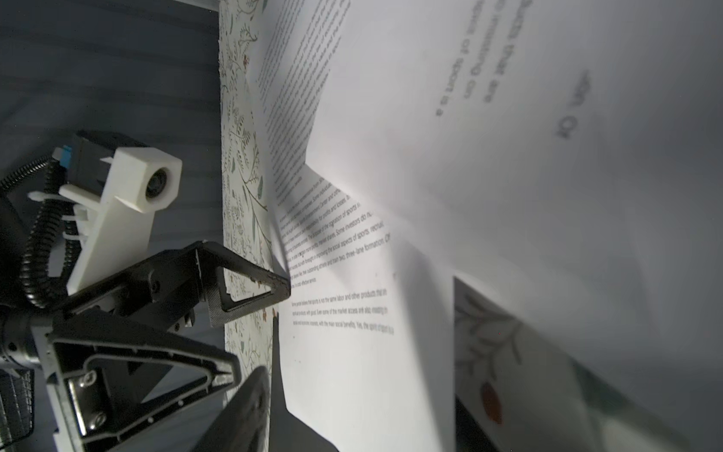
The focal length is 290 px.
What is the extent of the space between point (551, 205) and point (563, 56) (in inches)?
1.18

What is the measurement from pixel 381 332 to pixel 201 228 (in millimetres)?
533

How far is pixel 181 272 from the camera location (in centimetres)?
21.2

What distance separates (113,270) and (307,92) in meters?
0.16

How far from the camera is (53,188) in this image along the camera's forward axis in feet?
0.53

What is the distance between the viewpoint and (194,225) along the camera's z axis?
21.36 inches

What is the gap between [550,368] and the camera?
72 mm

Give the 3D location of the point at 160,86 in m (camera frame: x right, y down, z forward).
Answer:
(-0.328, -0.213, 0.449)

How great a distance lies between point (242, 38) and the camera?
1.004 feet

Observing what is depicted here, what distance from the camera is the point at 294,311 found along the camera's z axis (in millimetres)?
223

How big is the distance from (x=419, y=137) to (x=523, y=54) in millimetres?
36

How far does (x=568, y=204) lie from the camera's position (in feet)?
0.21

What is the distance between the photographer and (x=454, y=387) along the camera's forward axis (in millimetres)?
96

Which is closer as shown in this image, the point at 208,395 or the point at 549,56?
the point at 549,56

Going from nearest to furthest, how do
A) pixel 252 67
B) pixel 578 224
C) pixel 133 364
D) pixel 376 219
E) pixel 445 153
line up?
pixel 578 224 → pixel 445 153 → pixel 376 219 → pixel 133 364 → pixel 252 67

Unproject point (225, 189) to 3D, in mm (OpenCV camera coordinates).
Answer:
(-230, -58, 474)

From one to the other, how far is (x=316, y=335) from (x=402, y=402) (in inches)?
3.19

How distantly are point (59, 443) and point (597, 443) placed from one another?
0.21 metres

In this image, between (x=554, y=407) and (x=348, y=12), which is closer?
(x=554, y=407)

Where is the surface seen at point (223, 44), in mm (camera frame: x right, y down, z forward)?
(-198, -243, 398)

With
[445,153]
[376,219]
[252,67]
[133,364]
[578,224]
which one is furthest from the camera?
[252,67]

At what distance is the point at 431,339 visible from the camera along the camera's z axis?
0.339 feet

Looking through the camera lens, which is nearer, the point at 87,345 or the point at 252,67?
the point at 87,345
